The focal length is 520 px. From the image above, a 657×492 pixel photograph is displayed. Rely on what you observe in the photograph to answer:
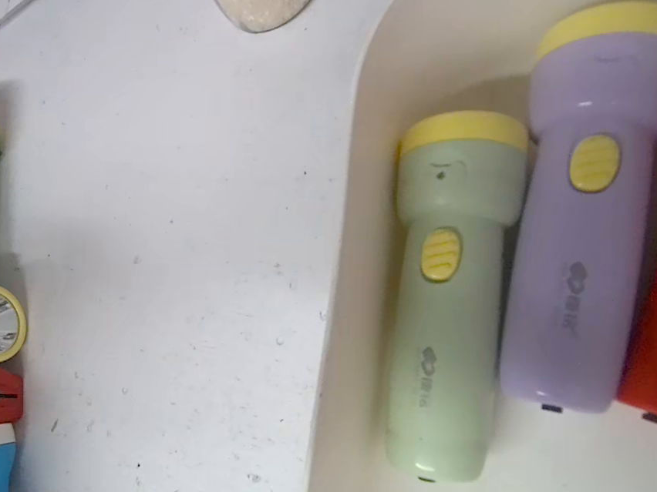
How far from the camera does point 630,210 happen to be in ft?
0.592

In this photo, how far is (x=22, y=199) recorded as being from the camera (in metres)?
0.333

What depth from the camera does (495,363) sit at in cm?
19.0

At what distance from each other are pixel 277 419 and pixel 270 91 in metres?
0.159

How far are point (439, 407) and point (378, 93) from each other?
10.2cm

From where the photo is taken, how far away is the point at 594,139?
0.185 m

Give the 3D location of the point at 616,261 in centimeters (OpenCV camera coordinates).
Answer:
(8.6, 0.6, 17.6)

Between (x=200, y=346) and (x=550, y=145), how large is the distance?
174mm

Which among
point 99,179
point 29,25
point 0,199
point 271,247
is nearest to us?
point 271,247

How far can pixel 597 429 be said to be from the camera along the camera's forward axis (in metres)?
0.197

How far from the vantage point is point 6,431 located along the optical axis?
0.269 m

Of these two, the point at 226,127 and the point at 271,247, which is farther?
the point at 226,127

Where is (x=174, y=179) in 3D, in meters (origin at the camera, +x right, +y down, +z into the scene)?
(-0.089, -0.035, 0.293)

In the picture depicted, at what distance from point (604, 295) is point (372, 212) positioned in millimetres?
75

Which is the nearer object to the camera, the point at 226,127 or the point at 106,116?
the point at 226,127

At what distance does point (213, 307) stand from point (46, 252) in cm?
13.4

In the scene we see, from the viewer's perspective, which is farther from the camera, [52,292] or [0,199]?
[0,199]

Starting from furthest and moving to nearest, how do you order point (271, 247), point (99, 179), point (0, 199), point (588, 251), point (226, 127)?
point (0, 199), point (99, 179), point (226, 127), point (271, 247), point (588, 251)

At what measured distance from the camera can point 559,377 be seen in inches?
6.82

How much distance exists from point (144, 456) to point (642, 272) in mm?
232

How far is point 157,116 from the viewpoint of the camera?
308 millimetres

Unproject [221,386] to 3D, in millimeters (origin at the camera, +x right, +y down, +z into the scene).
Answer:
(-55, 66, 252)

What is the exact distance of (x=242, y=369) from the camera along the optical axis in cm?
25.1
